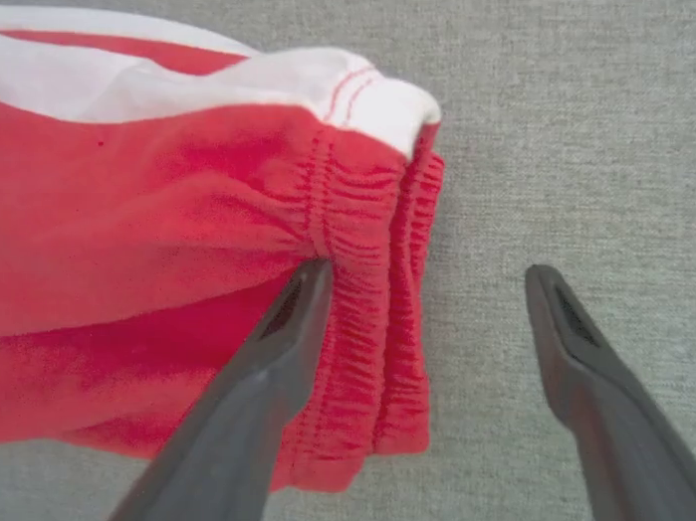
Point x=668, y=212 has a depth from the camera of 117 mm.
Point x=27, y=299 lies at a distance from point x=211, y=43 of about 91 mm.
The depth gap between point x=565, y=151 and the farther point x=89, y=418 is 28 mm.
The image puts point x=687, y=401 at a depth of 118 mm.
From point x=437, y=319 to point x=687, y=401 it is 67 mm.
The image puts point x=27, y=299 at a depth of 148 mm.
